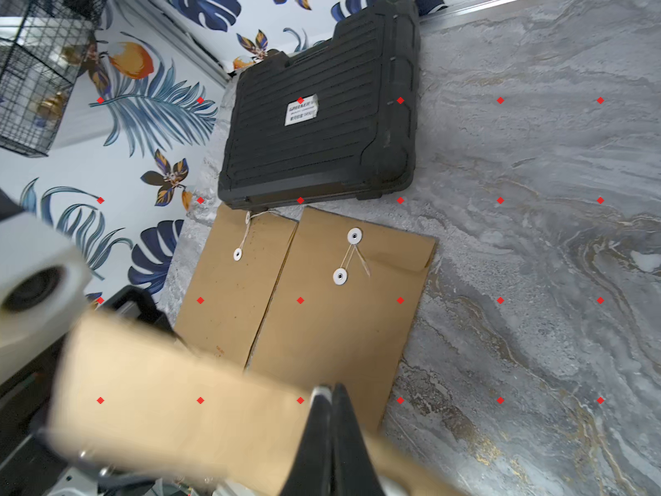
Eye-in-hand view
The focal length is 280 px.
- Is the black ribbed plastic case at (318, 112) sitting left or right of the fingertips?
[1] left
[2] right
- 1
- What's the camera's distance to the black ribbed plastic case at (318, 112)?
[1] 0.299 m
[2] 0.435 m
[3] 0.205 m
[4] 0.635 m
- 2
